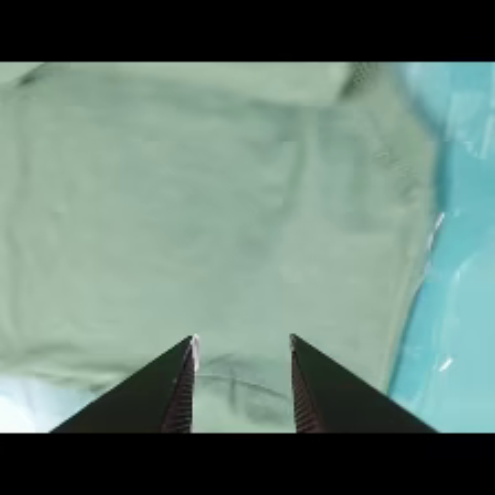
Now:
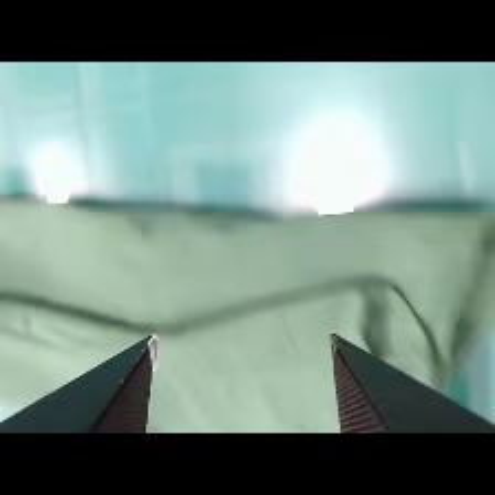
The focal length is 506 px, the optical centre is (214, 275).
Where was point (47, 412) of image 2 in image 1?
on the gripper
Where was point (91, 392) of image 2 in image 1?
on the gripper
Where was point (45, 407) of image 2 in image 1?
on the gripper
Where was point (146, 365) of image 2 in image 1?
on the gripper
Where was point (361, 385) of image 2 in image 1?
on the gripper
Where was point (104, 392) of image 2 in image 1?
on the gripper
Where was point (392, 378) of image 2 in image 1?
on the gripper
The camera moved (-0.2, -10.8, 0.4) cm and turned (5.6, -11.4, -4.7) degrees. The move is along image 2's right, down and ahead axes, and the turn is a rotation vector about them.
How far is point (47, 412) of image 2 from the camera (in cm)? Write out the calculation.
In image 1: it moves with the camera, so can't triangulate
Estimated depth: about 11.0 cm
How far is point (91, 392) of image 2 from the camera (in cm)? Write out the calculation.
In image 1: it moves with the camera, so can't triangulate
Estimated depth: about 12.1 cm
